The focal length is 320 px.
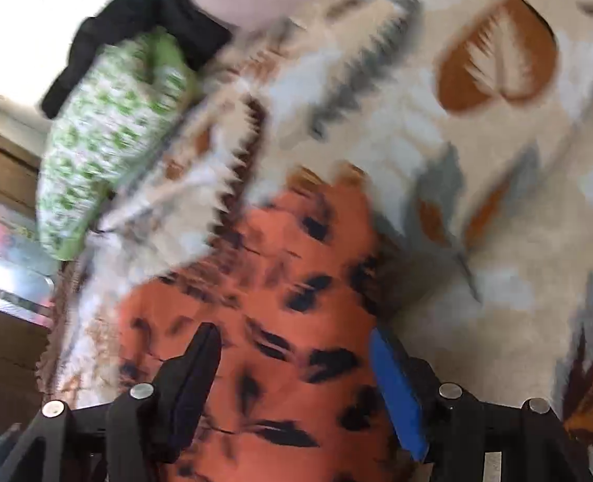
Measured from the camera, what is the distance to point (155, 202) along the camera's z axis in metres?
0.431

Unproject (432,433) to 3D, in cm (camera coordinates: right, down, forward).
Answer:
(3.4, 4.7, 6.4)

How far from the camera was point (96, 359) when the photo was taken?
384 millimetres

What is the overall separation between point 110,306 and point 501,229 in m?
0.483

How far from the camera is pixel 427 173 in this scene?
203 mm

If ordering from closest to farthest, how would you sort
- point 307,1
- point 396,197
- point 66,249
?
1. point 396,197
2. point 307,1
3. point 66,249

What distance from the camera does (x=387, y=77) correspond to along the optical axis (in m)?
0.261

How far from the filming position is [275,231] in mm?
190

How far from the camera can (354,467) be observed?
4.33 inches

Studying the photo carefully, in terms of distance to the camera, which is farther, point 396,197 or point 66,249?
point 66,249

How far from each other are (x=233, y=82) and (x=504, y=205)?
0.420 meters

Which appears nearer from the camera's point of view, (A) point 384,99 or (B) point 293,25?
(A) point 384,99

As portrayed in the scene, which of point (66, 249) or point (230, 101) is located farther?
point (66, 249)

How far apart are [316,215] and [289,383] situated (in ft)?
0.294

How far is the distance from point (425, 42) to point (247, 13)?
30.5 centimetres

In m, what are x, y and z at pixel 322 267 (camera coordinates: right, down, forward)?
(0.013, 0.013, 0.160)

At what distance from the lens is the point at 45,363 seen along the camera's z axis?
0.515 m

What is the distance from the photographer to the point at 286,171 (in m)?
0.292

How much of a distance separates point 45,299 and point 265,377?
1118 millimetres

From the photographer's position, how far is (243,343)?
171 mm

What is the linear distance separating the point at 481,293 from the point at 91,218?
65.4 cm

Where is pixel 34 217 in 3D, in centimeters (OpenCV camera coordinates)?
(-94.8, -8.7, 87.6)

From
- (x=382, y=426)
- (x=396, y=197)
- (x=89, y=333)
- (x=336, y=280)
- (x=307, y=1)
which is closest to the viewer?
(x=382, y=426)
